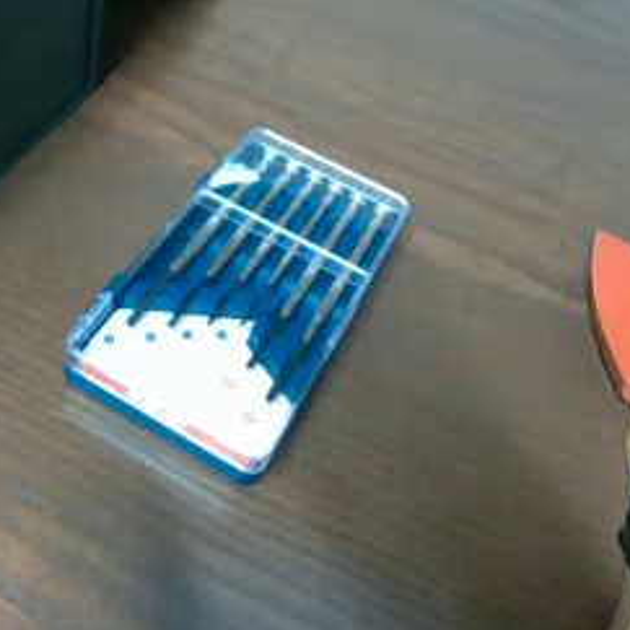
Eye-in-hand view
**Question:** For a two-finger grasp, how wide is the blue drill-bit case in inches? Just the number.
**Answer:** 3

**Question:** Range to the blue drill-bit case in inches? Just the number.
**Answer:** 11

